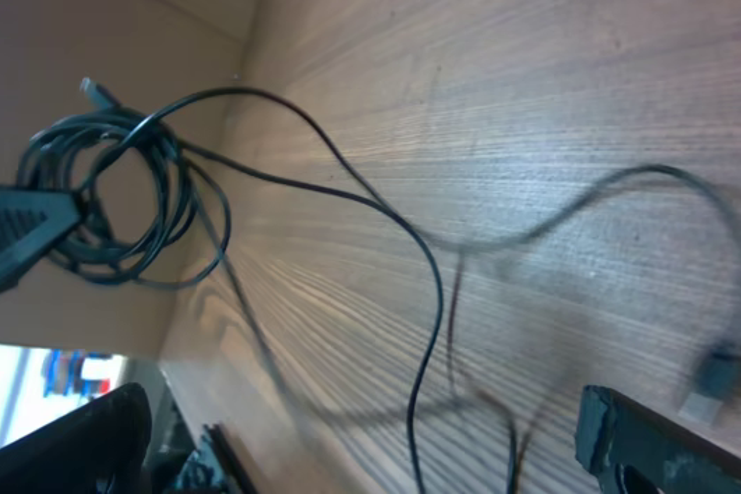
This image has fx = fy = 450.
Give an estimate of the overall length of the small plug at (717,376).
34 mm
